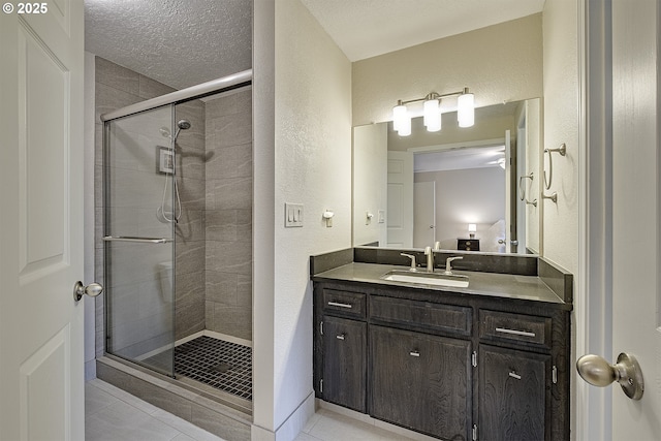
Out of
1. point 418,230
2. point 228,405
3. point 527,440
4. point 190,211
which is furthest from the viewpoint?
point 190,211

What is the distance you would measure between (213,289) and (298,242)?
1.67 meters

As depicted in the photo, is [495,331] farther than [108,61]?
No

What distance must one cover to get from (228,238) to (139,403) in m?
1.40

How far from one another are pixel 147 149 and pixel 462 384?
2.57 metres

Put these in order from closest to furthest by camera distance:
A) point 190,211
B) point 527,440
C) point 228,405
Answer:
point 527,440 < point 228,405 < point 190,211

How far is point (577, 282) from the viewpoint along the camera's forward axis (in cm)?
105

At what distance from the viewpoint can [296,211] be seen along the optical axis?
1648 mm

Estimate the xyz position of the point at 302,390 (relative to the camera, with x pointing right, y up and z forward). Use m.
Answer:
(-0.16, -0.98, 1.71)

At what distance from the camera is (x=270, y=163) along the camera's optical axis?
4.89 feet

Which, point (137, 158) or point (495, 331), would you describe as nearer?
point (495, 331)

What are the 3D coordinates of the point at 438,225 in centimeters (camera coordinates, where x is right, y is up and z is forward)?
(77, -4, 212)

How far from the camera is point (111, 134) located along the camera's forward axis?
7.43ft

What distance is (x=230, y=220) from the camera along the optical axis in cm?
283

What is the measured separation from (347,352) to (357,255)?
78 cm

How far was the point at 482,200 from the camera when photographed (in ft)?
6.57

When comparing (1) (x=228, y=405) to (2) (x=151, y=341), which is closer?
(1) (x=228, y=405)

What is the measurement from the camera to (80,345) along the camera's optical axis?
98 cm

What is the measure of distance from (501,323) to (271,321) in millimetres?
1086

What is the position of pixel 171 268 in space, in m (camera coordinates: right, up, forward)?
(-1.21, -0.36, 2.27)

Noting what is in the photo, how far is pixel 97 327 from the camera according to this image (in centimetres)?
222

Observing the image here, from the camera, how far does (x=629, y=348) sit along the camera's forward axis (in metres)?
0.55

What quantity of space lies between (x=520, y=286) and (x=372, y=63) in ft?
5.96
